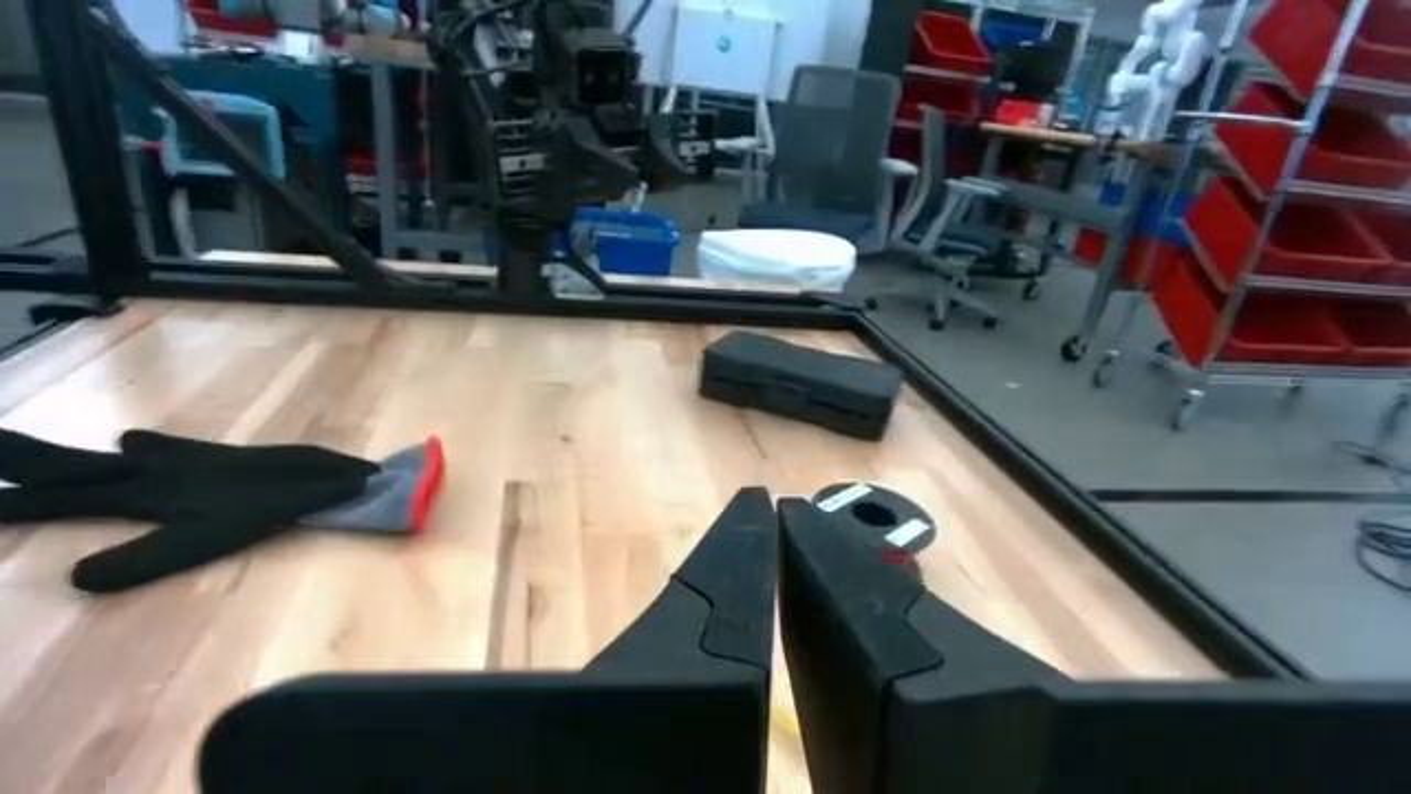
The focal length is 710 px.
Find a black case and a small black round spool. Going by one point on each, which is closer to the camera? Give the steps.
Black case: at (830, 389), depth: about 55.5 cm
Small black round spool: at (874, 510), depth: about 40.4 cm
Depths: 40.4 < 55.5
Answer: small black round spool
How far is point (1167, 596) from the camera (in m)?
0.397
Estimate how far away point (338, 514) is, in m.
0.376
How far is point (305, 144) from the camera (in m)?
2.164
